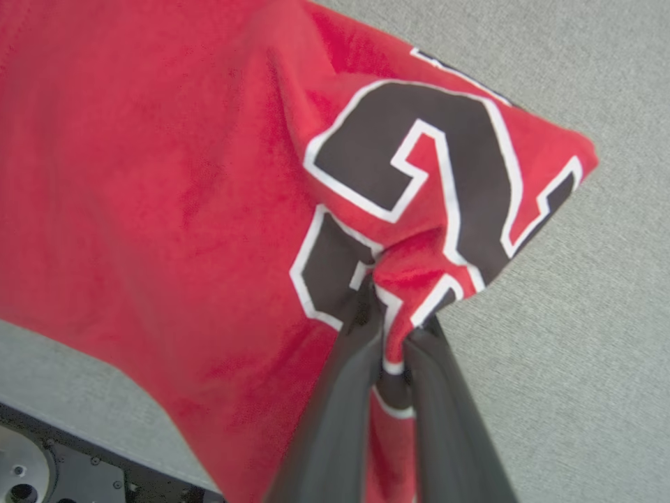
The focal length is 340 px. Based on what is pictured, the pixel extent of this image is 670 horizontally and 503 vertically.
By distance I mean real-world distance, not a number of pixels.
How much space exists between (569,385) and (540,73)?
18.0cm

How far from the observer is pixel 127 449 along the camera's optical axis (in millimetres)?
168

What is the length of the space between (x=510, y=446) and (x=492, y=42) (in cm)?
22.4

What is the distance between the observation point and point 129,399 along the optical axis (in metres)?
0.165

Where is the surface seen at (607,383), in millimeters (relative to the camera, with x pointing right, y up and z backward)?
(166, -81, -188)

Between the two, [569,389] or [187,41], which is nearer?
[187,41]

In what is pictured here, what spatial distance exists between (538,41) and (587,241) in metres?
0.117

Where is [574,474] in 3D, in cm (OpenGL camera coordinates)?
(14.6, -13.7, -18.9)

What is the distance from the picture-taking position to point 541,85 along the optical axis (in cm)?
17.6

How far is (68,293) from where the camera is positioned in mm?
148

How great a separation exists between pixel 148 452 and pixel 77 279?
88 mm

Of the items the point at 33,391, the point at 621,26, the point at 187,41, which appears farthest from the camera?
the point at 621,26

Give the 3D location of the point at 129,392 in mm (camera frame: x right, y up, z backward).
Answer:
(-93, -64, -165)

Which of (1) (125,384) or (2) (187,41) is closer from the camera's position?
(2) (187,41)

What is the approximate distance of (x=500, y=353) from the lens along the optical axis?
177 mm

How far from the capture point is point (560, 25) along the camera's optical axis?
0.179m

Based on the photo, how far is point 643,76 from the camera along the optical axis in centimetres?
19.0

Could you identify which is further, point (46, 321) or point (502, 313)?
point (502, 313)

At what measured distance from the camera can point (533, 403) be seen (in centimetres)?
18.2

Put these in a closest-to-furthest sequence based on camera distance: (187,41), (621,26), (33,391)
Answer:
(187,41) < (33,391) < (621,26)

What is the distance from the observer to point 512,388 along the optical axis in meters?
0.179

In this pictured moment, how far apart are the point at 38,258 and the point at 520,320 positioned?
0.224 metres

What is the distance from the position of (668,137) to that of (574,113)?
0.266 feet
